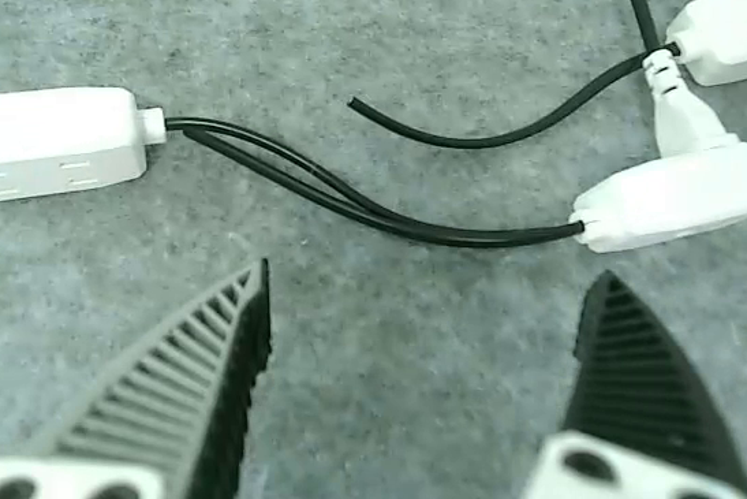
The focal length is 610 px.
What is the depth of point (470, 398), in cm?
17.4
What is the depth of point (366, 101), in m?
0.214
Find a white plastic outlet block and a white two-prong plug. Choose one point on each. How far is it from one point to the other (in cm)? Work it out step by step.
White plastic outlet block: at (36, 140), depth ≈ 16.7 cm
White two-prong plug: at (682, 111), depth ≈ 19.8 cm
Difference in the image plane ≈ 19.2 cm
Depth difference = 19.8 − 16.7 = 3.1 cm
Straight-line distance = √(difference in the image plane² + depth difference²) = √(19.2² + 3.1²) = 19.4 cm
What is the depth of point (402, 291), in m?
0.186
